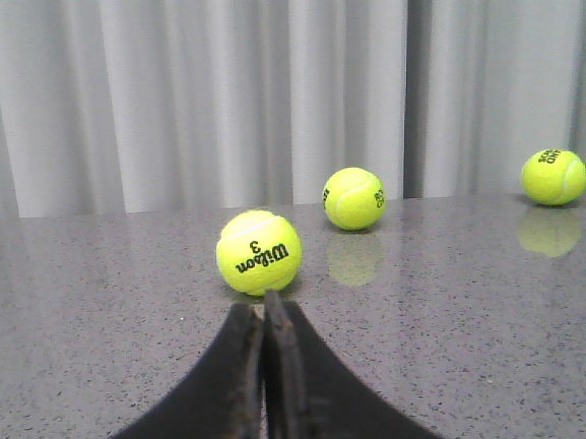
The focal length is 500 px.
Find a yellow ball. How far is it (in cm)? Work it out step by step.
Location: (259, 244)
Edges: (216, 253), (301, 253)
Size in the image = 301 - 216 = 85 px
Actual size ≈ 6.6 cm
Distance = focal length × actual size / size in the image = 500 × 6.6 / 85 = 38.8 cm
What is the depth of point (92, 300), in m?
0.417
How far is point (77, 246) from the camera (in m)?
0.561
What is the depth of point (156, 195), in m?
0.690
